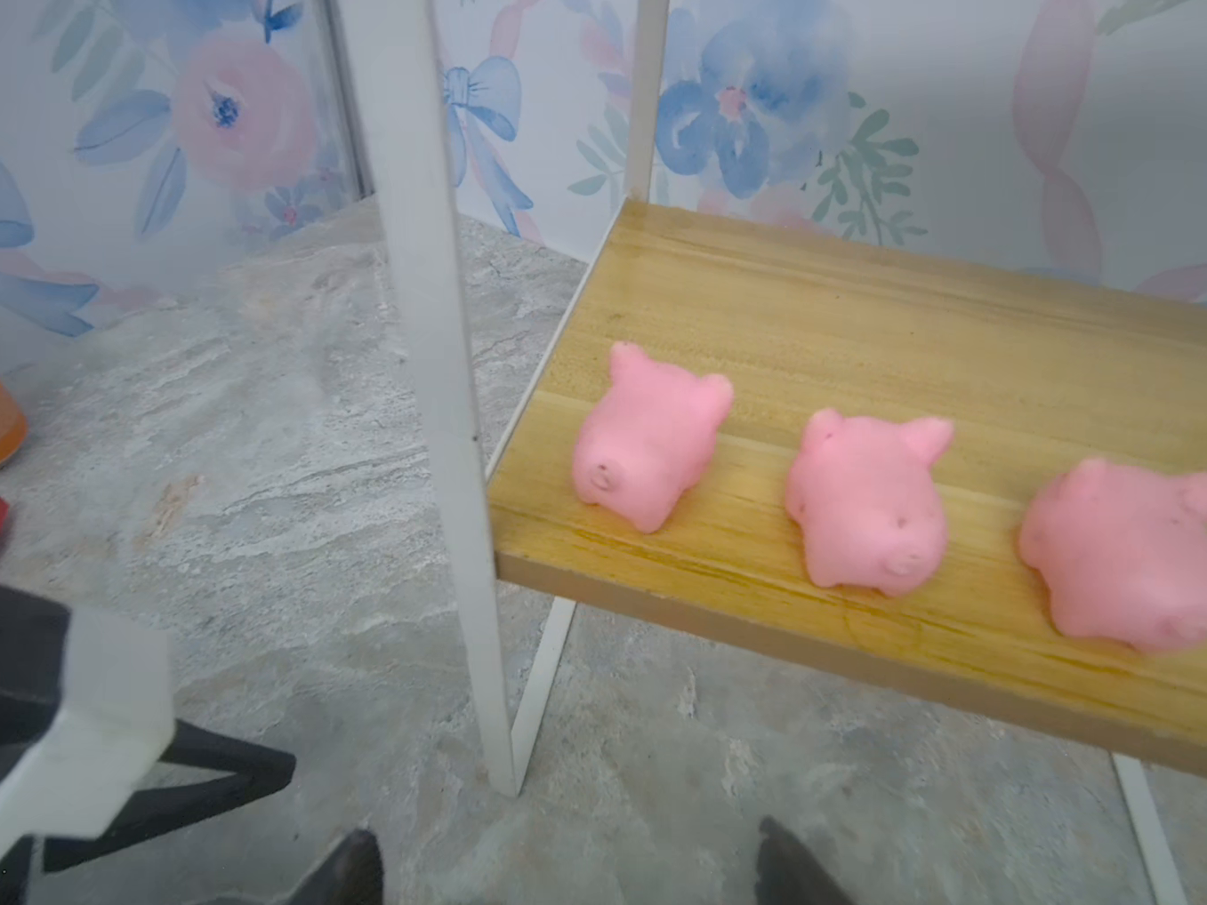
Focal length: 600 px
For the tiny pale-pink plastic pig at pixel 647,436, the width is 3 cm.
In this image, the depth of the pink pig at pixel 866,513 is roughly 12 cm.
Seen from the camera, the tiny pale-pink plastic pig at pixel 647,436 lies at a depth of 14 cm.
